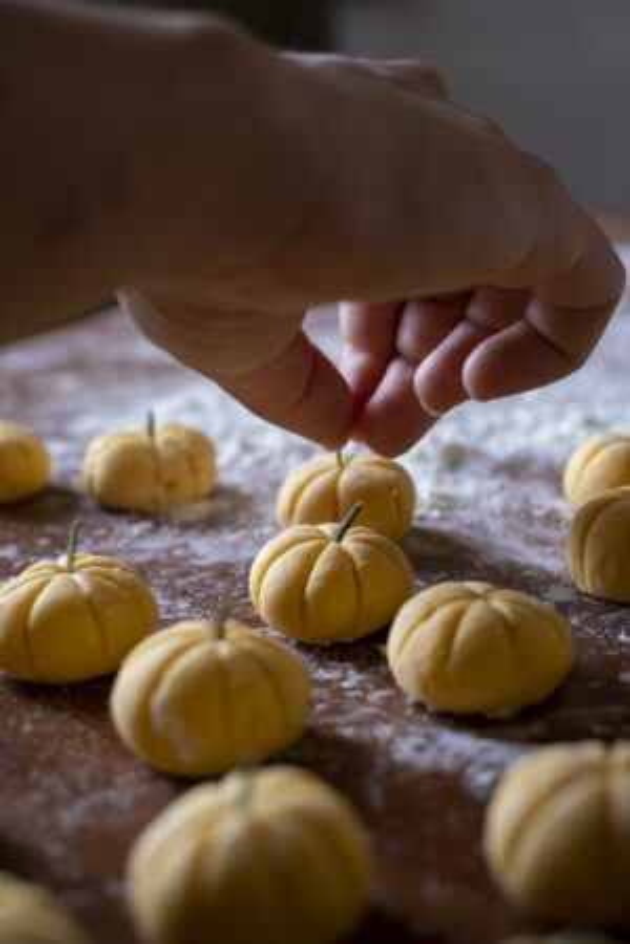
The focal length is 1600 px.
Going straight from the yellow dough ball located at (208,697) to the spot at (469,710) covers 0.063 m.
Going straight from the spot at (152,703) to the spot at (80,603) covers 0.053 m.
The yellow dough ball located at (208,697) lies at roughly 0.354 m from the camera.
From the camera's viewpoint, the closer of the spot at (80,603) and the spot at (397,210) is the spot at (397,210).
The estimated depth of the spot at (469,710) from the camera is 0.373 m.
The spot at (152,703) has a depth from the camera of 0.355 m.
